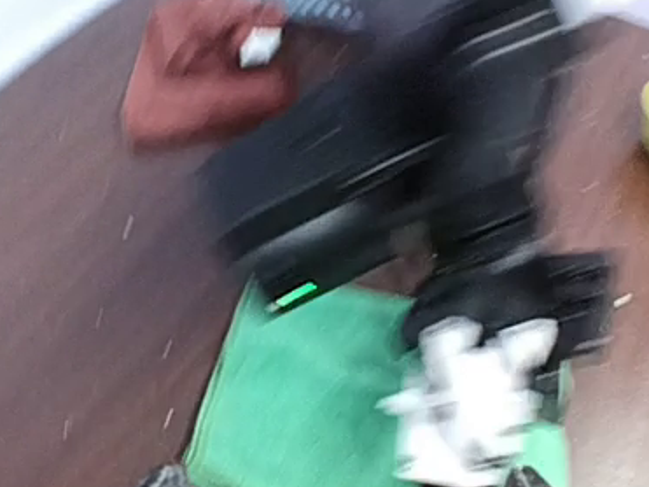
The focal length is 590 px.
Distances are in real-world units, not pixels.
Between pixel [436, 459] and pixel [282, 349], the distance is 16.3 centimeters.
Of pixel [436, 459] and pixel [317, 407], the one nearer the lens is pixel [436, 459].
Ranking pixel [282, 349] and pixel [119, 160] by depth, the farther comes out as pixel [119, 160].
Looking at pixel [348, 396] and pixel [69, 284], the camera sits closer to pixel [348, 396].
In this image, the depth of pixel [359, 405] is roughly 34.4 centimeters.
